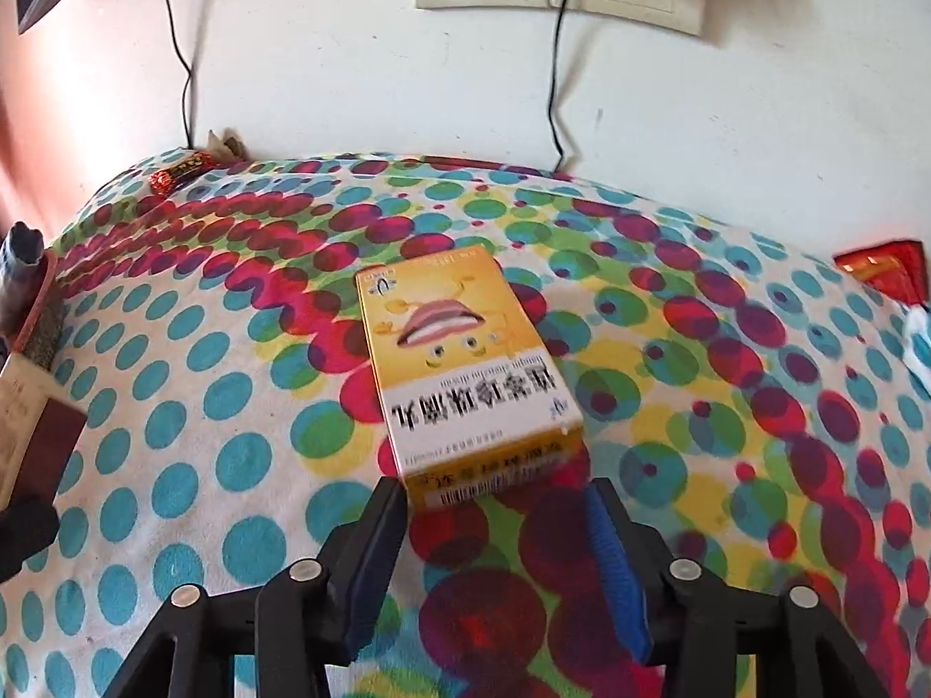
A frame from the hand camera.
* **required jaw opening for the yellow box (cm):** 5.0
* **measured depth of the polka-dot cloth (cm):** 13.1
